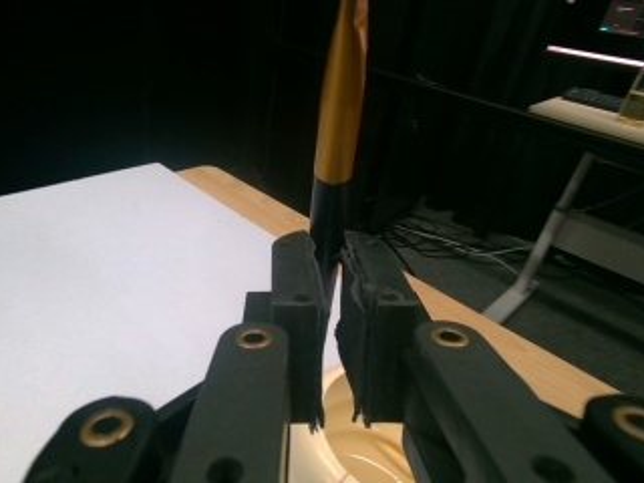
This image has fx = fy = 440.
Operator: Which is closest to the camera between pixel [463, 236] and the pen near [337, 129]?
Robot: pen near [337, 129]
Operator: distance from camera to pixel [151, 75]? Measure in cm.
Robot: 128.7
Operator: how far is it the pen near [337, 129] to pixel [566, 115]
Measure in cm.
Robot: 122.5
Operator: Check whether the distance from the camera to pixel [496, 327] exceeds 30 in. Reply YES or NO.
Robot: NO
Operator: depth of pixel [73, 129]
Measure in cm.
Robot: 116.0
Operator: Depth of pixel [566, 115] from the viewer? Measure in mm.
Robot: 1115
